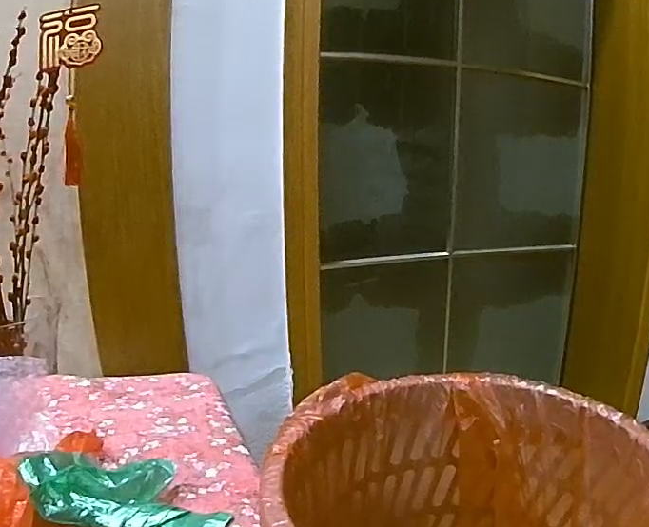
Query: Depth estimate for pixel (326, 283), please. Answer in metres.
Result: 1.45 meters.
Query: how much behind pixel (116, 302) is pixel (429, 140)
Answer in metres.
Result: 0.47 meters.
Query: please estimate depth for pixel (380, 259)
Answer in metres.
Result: 1.49 meters.
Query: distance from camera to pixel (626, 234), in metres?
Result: 1.48 meters.
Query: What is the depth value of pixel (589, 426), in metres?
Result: 0.41 meters.
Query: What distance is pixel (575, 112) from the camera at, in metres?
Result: 1.58 meters.
